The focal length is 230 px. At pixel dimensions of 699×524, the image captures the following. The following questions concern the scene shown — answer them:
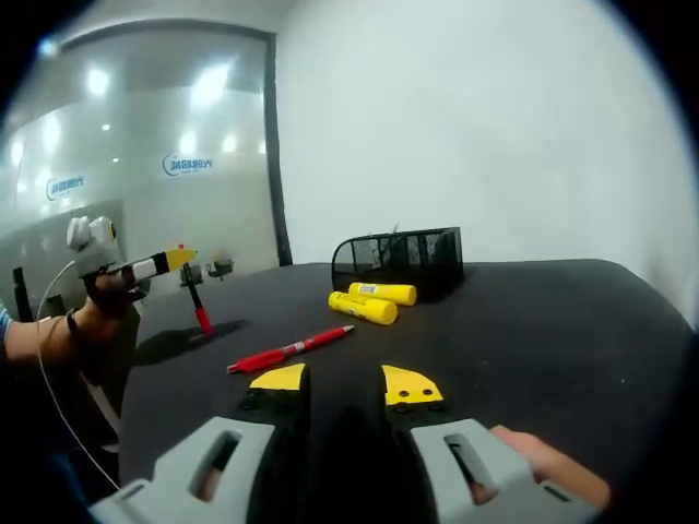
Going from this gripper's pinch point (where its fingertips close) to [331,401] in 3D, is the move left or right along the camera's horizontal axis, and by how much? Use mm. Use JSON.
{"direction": "left", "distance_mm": 23}

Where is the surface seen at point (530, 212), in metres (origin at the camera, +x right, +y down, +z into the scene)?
(0.422, -0.113, 0.401)

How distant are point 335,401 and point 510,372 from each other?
131 mm

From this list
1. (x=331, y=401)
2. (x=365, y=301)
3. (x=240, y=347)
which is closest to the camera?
(x=331, y=401)

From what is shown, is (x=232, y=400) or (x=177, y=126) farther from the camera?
(x=177, y=126)

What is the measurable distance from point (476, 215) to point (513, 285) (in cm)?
25.8

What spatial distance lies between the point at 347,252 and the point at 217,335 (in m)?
0.30

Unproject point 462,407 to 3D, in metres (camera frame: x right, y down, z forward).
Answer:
(0.072, 0.092, 0.110)

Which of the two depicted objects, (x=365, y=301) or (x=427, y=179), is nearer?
(x=365, y=301)

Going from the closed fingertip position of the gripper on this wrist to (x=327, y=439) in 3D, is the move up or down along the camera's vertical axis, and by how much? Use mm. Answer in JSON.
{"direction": "down", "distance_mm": 49}

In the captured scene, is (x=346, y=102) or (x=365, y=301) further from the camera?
(x=346, y=102)

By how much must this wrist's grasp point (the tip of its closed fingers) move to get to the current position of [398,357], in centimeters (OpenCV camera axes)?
(3.4, 3.0, 6.2)

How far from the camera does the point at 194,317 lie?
37.1 centimetres

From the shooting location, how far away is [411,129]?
57.2 cm

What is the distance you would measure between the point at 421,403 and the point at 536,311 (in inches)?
9.08

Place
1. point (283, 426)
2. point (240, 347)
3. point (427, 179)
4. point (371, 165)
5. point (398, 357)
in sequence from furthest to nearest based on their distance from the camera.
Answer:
1. point (371, 165)
2. point (427, 179)
3. point (240, 347)
4. point (398, 357)
5. point (283, 426)

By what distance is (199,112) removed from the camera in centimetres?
76.7

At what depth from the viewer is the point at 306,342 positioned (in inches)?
8.94

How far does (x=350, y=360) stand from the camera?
19.7 cm

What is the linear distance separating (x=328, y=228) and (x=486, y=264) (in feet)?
1.96

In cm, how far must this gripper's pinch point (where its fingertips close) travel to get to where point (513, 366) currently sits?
12.0

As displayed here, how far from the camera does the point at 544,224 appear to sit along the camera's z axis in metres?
0.38

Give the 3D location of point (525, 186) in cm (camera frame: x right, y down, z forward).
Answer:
(41.2, -17.3, 39.5)

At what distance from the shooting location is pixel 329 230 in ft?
2.94

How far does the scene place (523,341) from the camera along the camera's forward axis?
15.6cm

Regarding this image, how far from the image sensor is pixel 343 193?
0.81m

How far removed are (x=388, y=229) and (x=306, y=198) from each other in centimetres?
43.1
